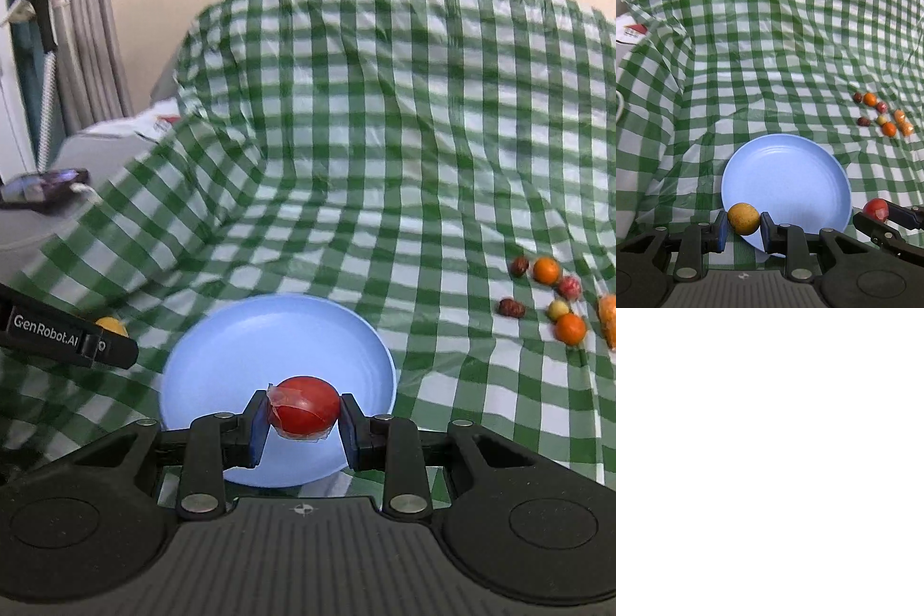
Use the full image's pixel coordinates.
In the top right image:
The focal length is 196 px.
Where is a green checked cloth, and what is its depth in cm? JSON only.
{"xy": [777, 72], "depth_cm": 45.2}
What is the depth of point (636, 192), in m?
0.198
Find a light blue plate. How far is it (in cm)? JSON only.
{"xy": [788, 177], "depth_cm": 30.6}
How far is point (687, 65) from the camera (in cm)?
42.7
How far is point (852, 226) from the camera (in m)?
0.267
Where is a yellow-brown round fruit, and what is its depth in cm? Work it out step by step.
Pixel: (743, 222)
Opposite edges: (731, 226), (757, 211)
Size in pixels = √((757 - 731)² + (226 - 211)²) = 30 px
True size ≈ 2.2 cm
Distance = focal length × true size / size in pixels = 196 × 2.2 / 30 = 14.4 cm
